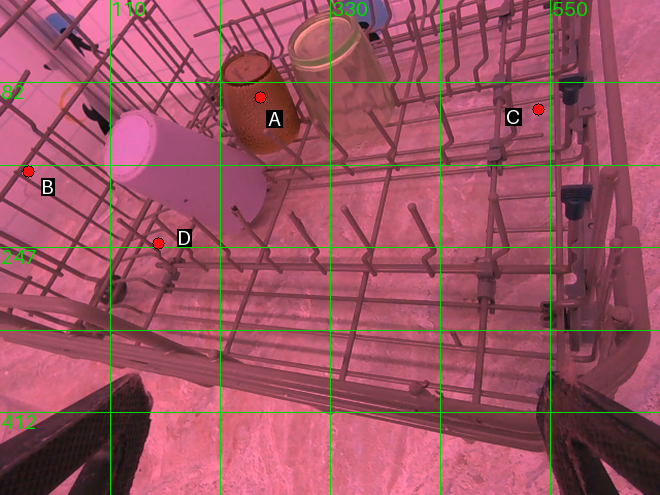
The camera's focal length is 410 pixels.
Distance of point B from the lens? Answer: 71.7 cm.
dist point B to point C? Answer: 81.6 cm.
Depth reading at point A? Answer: 37.7 cm.
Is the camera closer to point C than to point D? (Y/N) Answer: Y.
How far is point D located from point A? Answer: 21.8 cm.
